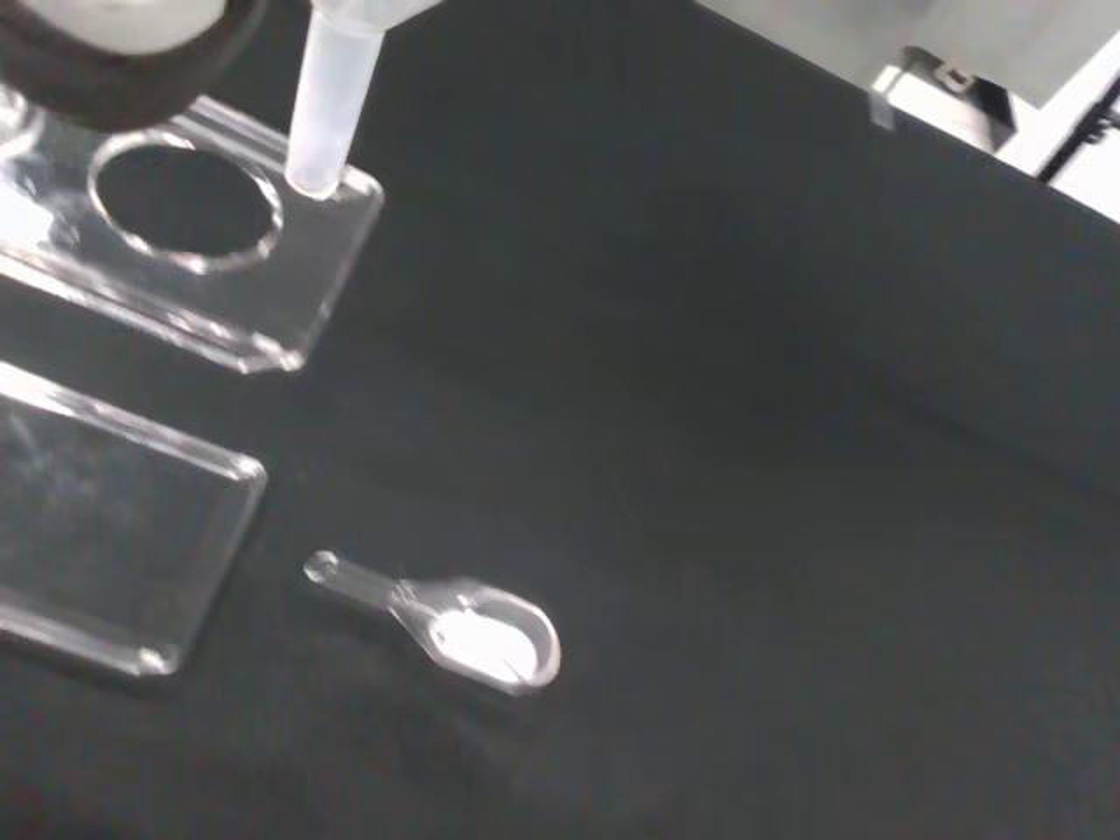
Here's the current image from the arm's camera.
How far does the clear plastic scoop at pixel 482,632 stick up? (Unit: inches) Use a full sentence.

As it sits, the clear plastic scoop at pixel 482,632 is 0.8 inches tall.

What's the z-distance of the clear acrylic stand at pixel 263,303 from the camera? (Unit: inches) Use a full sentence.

The depth of the clear acrylic stand at pixel 263,303 is 19.4 inches.

